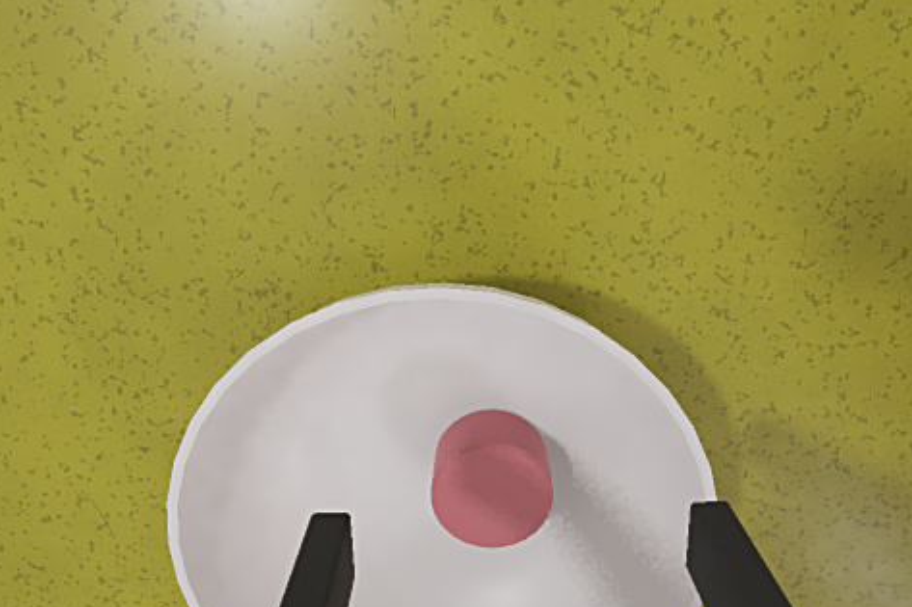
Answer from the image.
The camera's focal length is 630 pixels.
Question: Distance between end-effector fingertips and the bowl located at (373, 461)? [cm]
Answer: 10.4

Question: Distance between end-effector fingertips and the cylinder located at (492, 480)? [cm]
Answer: 6.8

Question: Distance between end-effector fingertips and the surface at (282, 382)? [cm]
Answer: 9.9

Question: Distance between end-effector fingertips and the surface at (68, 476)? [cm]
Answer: 19.2

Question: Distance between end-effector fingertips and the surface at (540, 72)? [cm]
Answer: 13.2

